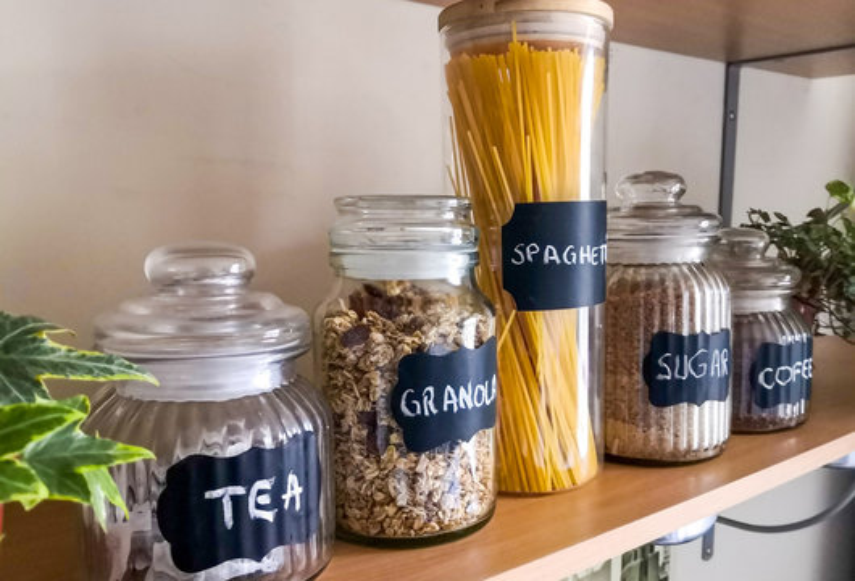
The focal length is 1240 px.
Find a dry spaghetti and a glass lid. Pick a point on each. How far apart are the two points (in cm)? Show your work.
Dry spaghetti: pixel (497, 176), depth ≈ 67.0 cm
Glass lid: pixel (202, 309), depth ≈ 56.8 cm
Difference in the image plane ≈ 15.8 cm
Depth difference = 67.0 - 56.8 = 10.2 cm
Straight-line distance = √(difference in the image plane² + depth difference²) = √(15.8² + 10.2²) = 18.8 cm
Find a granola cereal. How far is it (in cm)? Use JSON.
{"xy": [373, 426], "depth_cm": 60.5}
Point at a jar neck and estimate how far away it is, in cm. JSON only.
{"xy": [210, 378], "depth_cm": 55.9}
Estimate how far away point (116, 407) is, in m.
0.572
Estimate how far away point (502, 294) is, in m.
0.675
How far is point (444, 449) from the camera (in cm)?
60.8
